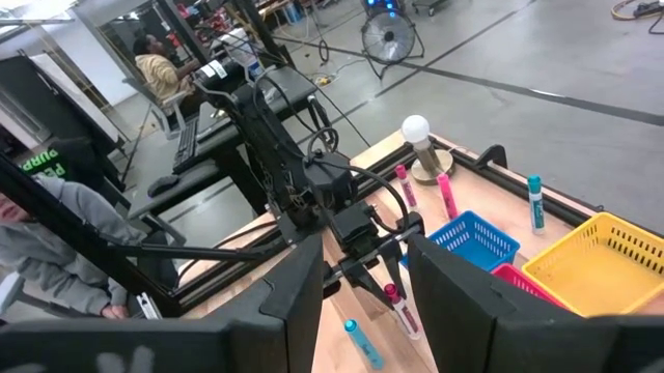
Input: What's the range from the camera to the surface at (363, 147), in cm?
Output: Around 265.6 centimeters.
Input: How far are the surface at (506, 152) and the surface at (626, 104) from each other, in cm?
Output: Around 69.1 centimeters.
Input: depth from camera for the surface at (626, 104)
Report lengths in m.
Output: Its depth is about 1.878 meters.
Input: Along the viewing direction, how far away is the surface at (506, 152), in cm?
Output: It's 197.3 centimeters away.
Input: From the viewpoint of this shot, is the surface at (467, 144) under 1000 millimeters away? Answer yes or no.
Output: No
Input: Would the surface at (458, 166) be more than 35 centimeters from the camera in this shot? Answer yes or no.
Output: Yes
